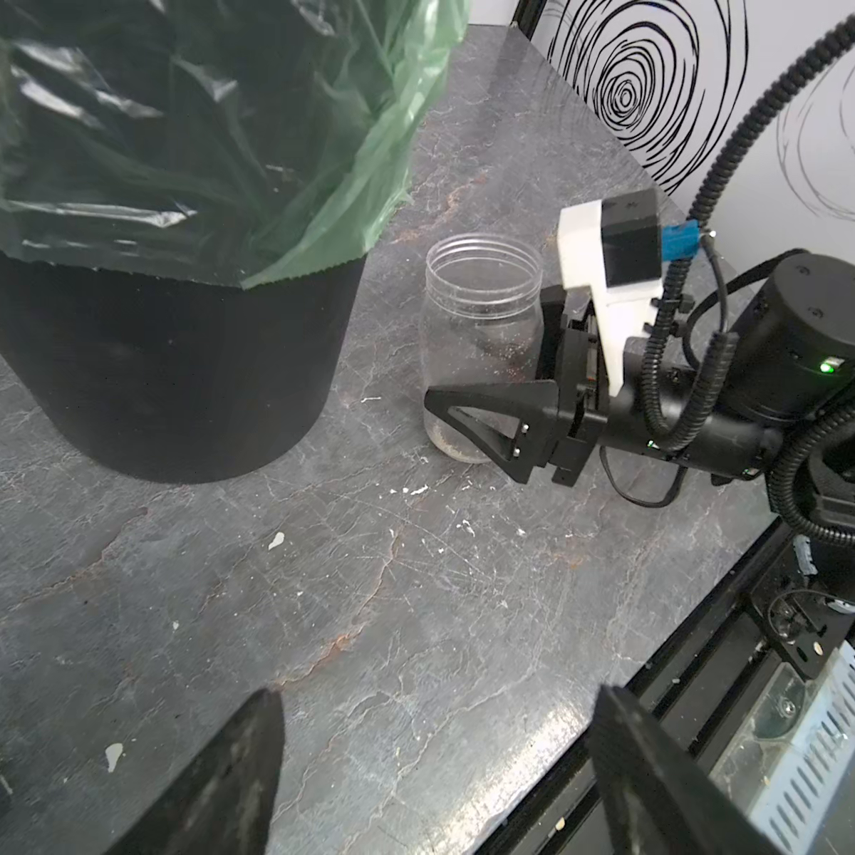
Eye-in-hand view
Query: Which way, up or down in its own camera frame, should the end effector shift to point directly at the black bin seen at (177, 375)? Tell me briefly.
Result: Up from the camera's view.
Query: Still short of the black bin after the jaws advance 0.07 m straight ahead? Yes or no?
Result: Yes
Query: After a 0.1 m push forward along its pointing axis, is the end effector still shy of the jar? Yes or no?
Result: Yes
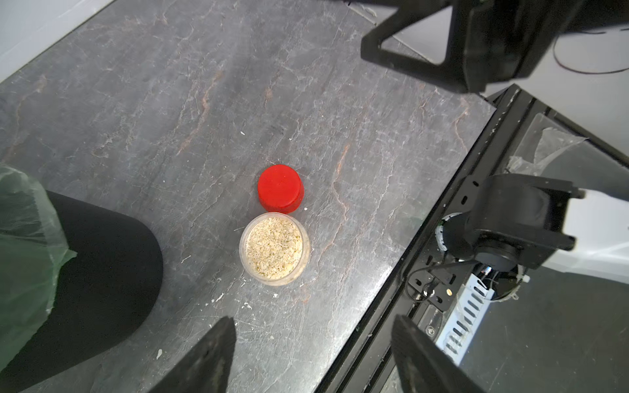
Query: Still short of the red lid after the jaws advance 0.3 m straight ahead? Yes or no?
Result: No
